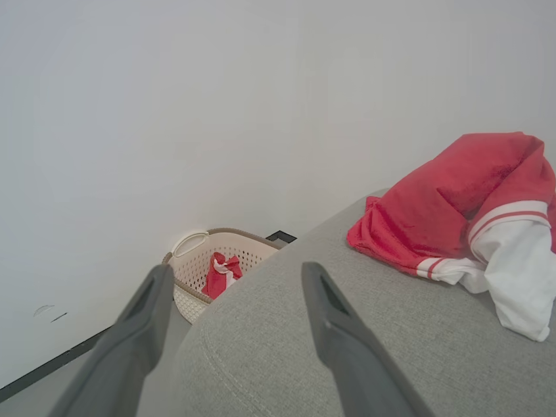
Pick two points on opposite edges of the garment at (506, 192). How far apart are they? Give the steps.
Physical size ≈ 15.8 cm
Edge pixels: (460, 282), (535, 137)
Size in the image = √((535 − 460)² + (282 − 137)²) = 163 px
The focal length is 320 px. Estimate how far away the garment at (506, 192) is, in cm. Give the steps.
Depth = focal length × physical size / size in the image = 320 × 15.8 / 163 = 31.0 cm
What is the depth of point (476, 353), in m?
0.242
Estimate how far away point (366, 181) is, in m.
0.817
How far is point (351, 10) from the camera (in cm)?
68.0
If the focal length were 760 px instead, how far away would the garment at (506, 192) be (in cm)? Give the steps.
Depth = focal length × physical size / size in the image = 760 × 15.8 / 163 = 73.7 cm
